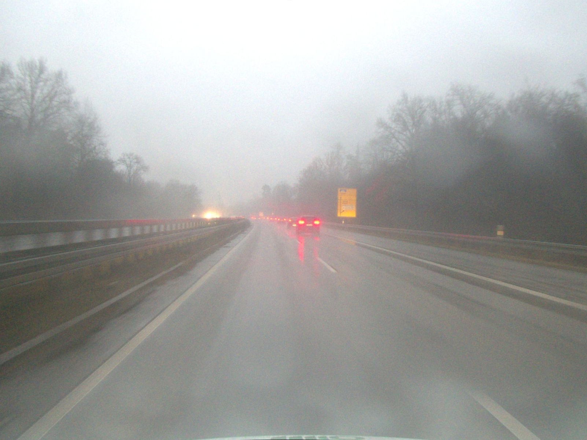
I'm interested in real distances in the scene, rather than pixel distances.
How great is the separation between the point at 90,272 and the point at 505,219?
19295 millimetres

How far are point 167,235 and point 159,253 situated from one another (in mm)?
1289

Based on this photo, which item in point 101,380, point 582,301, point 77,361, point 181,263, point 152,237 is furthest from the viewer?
point 152,237

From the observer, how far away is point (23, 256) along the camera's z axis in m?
9.86

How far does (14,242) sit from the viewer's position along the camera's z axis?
8.67 meters

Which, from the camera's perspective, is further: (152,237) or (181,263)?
(152,237)

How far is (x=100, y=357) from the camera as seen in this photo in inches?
251

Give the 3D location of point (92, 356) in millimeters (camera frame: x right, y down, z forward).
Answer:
(-2205, 1425, 6476)

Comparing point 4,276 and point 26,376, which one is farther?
point 4,276

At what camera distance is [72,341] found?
7.46 meters

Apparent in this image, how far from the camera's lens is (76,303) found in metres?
9.26

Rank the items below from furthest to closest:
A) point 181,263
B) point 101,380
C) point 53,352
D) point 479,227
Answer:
point 479,227 > point 181,263 > point 53,352 > point 101,380

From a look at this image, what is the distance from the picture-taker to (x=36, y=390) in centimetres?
538

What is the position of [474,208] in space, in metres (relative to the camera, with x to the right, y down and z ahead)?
(12.77, -0.76, 41.97)

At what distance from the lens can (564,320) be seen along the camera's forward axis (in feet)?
30.5

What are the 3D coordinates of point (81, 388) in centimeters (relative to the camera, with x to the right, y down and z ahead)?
(-188, 143, 525)

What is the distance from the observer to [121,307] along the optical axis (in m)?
9.63

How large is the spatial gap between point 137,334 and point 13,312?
2161mm

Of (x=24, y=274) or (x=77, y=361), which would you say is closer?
(x=77, y=361)

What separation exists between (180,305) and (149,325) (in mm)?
1946

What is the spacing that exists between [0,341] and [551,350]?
6248 millimetres

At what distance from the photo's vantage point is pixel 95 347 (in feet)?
22.6

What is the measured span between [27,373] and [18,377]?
23 cm
